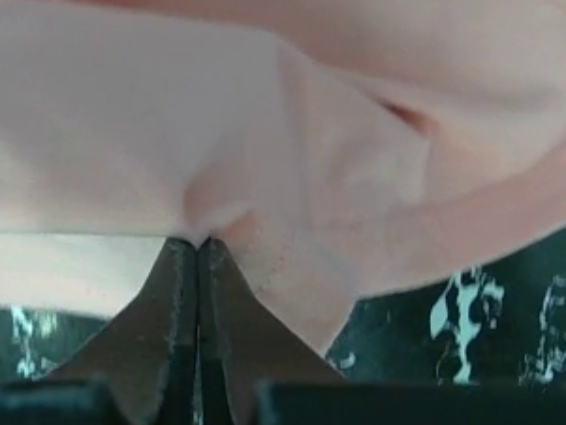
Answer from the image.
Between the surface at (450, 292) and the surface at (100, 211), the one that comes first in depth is the surface at (100, 211).
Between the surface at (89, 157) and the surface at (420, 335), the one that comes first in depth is the surface at (89, 157).
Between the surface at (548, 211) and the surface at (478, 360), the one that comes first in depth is the surface at (548, 211).
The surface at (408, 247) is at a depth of 24.6 cm.
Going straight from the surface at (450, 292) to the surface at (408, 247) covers 5.8 cm.
